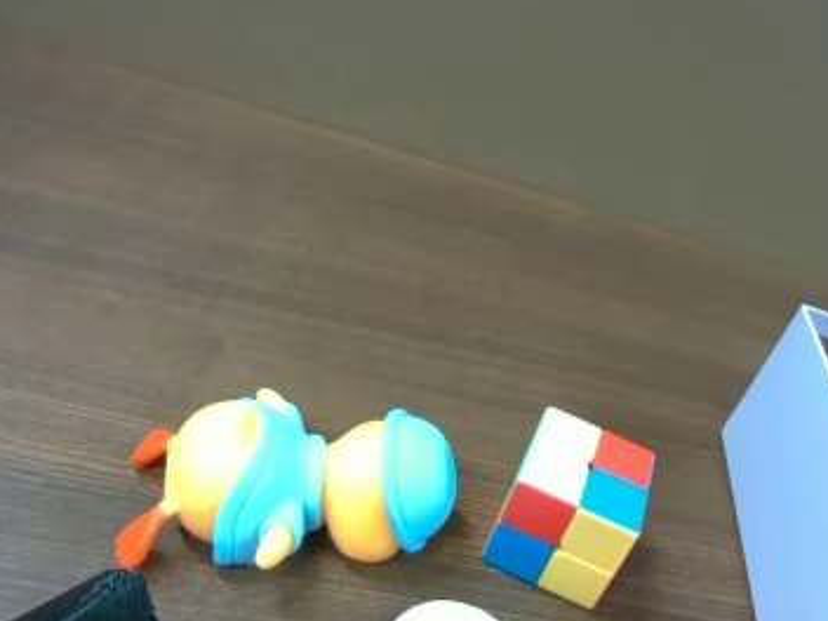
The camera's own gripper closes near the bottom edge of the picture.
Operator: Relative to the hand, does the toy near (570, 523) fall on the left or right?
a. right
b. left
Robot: a. right
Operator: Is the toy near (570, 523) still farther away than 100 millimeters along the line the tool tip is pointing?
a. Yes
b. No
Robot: a. Yes
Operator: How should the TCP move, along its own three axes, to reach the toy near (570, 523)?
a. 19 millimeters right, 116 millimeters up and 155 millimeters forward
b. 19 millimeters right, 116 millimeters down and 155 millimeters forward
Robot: b. 19 millimeters right, 116 millimeters down and 155 millimeters forward
